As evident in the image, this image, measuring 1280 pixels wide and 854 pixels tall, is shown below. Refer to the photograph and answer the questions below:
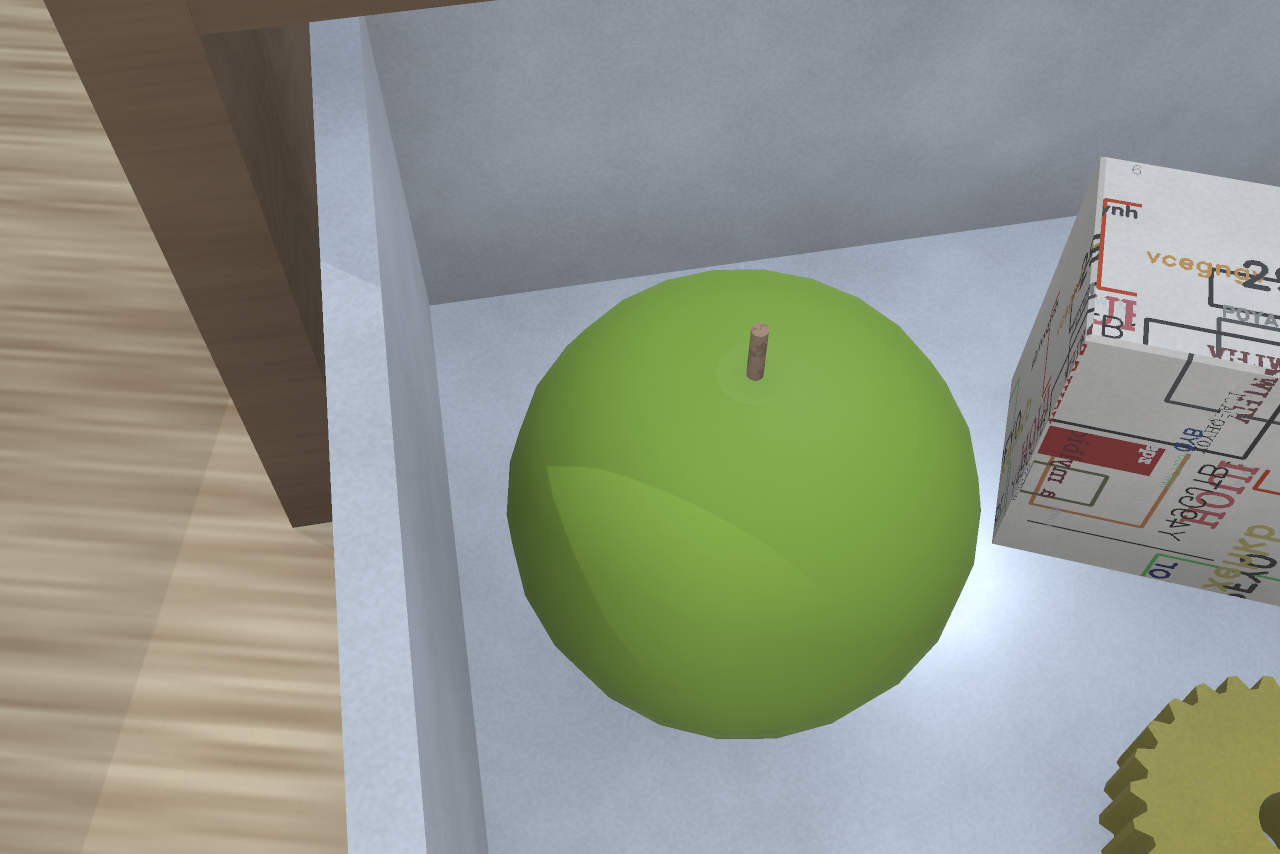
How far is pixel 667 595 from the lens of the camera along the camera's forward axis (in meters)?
0.177

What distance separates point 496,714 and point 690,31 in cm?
12.9

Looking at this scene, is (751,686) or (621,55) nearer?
(751,686)

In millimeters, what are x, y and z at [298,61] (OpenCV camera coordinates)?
(-71, -77, 266)

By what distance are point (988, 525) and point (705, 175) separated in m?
0.091

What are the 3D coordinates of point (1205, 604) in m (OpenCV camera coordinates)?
(0.107, 0.034, 0.240)

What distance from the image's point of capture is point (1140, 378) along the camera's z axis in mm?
197

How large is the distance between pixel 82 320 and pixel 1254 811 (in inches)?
10.60

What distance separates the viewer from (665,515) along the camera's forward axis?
177mm

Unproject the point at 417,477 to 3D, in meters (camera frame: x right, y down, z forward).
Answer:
(-0.033, 0.007, 0.186)

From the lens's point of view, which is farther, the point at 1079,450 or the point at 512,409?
the point at 512,409

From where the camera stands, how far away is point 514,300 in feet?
0.927

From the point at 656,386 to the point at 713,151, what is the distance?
9.1cm

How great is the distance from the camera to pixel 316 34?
20.4cm

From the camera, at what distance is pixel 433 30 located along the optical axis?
22.3 centimetres

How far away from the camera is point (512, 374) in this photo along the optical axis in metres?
0.271

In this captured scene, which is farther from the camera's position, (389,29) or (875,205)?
(875,205)

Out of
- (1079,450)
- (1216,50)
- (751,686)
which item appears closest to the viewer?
(751,686)

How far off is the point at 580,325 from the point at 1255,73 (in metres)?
0.152

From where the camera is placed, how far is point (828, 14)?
235 millimetres

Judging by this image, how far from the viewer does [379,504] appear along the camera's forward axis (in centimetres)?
15.5

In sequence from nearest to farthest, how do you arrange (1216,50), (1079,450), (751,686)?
(751,686) < (1079,450) < (1216,50)

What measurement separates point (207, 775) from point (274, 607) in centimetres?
3.6
